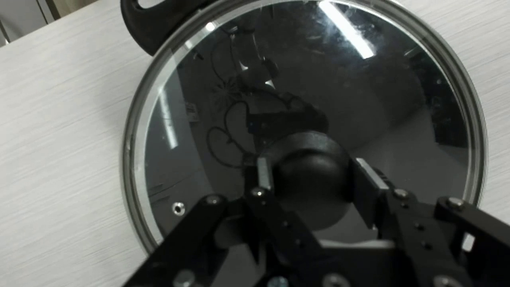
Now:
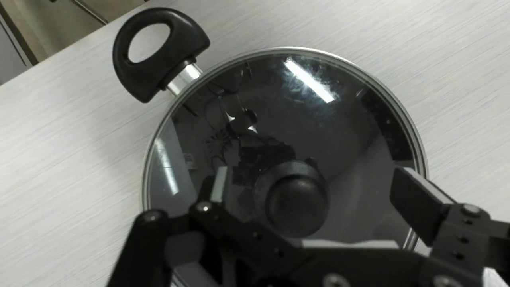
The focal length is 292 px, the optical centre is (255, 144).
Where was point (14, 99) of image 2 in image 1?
[30, 55]
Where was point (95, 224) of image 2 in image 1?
[98, 193]
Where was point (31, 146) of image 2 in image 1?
[41, 105]
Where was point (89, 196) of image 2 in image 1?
[94, 163]
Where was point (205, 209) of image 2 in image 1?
on the gripper
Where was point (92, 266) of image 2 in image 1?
[90, 237]
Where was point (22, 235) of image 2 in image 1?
[24, 196]
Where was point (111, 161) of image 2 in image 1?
[120, 129]
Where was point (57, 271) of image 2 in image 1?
[55, 237]
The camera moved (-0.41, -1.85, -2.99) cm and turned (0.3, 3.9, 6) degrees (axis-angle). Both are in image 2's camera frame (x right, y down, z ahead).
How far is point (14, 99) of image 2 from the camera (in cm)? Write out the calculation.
In image 1: (30, 55)
Lens distortion: small
With the camera's turn undone = (30, 55) rotated by (-0.3, -3.9, -6) degrees = (-12, 78)
Shift in x = -12 - 14 = -26 px
Pixels from centre = -12 - 255 = -267 px
Depth = (focal length * move right - pixels from centre * move ahead) / shift = (292 * (-0.41) - (-267) * (-2.99)) / (-26) = (-119.72 - 798.33) / (-26) = -918.05 / (-26) = 35.3 cm
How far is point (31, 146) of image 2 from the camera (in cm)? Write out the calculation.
In image 1: (41, 105)
Lens distortion: small
With the camera's turn undone = (41, 105) rotated by (-0.3, -3.9, -6) degrees = (6, 129)
Shift in x = 6 - 31 = -25 px
Pixels from centre = 6 - 255 = -249 px
Depth = (focal length * move right - pixels from centre * move ahead) / shift = (292 * (-0.41) - (-249) * (-2.99)) / (-25) = (-119.72 - 744.51) / (-25) = -864.23 / (-25) = 34.6 cm
